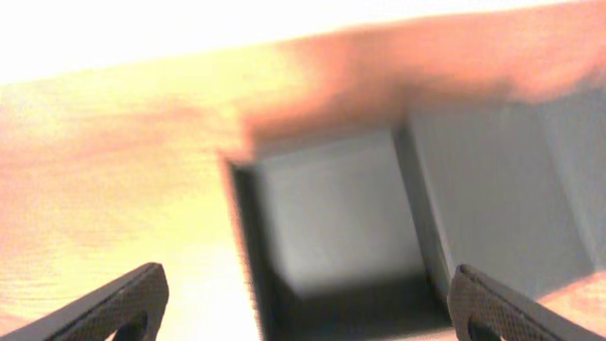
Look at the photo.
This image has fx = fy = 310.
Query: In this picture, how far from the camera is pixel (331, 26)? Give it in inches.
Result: 15.2 inches
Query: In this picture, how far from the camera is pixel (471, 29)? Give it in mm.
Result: 361 millimetres
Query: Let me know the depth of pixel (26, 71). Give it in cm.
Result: 44.4 centimetres
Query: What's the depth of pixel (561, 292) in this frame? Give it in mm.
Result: 316 millimetres
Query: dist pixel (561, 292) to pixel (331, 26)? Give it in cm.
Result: 39.3 centimetres
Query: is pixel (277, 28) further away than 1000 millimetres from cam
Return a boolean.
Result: false
